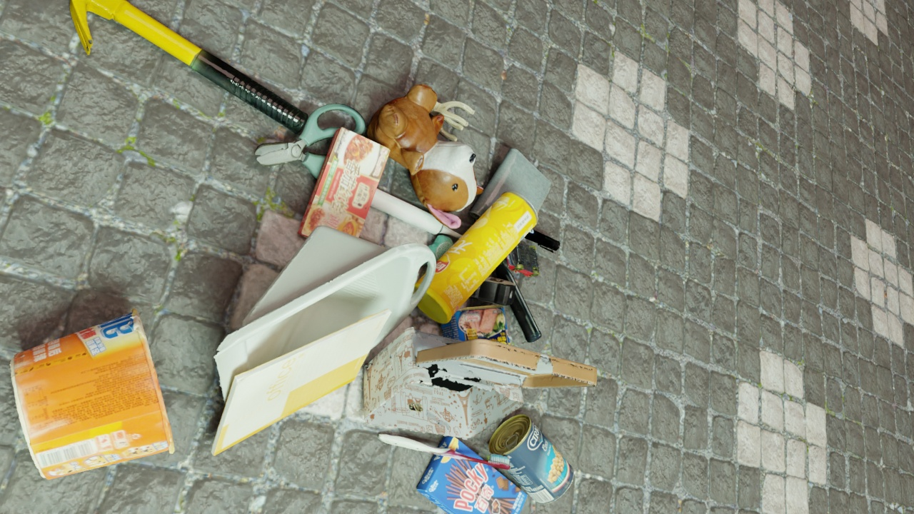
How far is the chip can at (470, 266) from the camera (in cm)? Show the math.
Edges: (525, 200), (422, 313)
True span parallel to the image plane ~ 21.6 cm
Span in the image = sqrt((525 - 422)**2 + (313 - 200)**2) = 153 px
Focal length ~ 660 px
Depth = focal length * true span / span in the image = 660 * 21.6 / 153 = 93.2 cm
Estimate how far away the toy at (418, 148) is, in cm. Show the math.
Edges: (372, 116), (459, 227)
True span parallel to the image plane ~ 20.4 cm
Span in the image = sqrt((459 - 372)**2 + (227 - 116)**2) = 141 px
Depth = focal length * true span / span in the image = 660 * 20.4 / 141 = 95.5 cm
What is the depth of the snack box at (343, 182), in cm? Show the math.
Edges: (347, 129), (308, 236)
True span parallel to the image plane ~ 15.2 cm
Span in the image = sqrt((347 - 308)**2 + (236 - 129)**2) = 114 px
Depth = focal length * true span / span in the image = 660 * 15.2 / 114 = 88.0 cm
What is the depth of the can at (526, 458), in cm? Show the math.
Edges: (499, 425), (561, 495)
True span parallel to the image plane ~ 13.6 cm
Span in the image = sqrt((561 - 499)**2 + (495 - 425)**2) = 94 px
Depth = focal length * true span / span in the image = 660 * 13.6 / 94 = 95.5 cm
